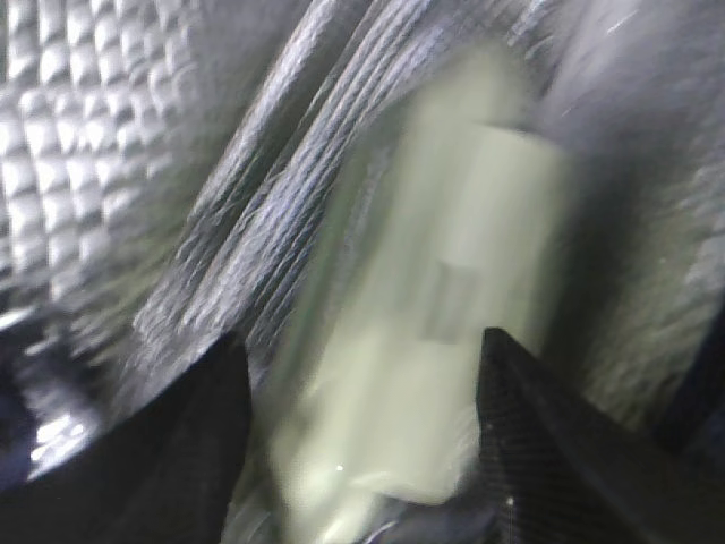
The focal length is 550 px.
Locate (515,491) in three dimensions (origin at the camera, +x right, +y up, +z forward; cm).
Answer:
(2.1, -3.3, 7.6)

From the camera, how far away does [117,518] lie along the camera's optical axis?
0.061m

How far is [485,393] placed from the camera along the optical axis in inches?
3.60

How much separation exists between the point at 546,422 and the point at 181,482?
0.051 m

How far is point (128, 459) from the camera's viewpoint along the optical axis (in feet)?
0.239

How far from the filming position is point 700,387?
0.153m

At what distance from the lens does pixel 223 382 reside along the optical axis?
96 mm

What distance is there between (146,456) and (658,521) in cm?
6.1

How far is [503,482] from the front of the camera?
0.272ft

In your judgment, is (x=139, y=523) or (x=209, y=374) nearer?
(x=139, y=523)

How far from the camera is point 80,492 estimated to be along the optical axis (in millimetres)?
65

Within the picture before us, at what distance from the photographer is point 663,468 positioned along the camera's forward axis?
7.1 cm

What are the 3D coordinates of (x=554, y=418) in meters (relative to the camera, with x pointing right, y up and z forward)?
(0.028, -0.025, 0.082)

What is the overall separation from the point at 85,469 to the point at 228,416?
0.067 ft

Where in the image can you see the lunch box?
[431, 341]

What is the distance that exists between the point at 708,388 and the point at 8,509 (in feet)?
0.526
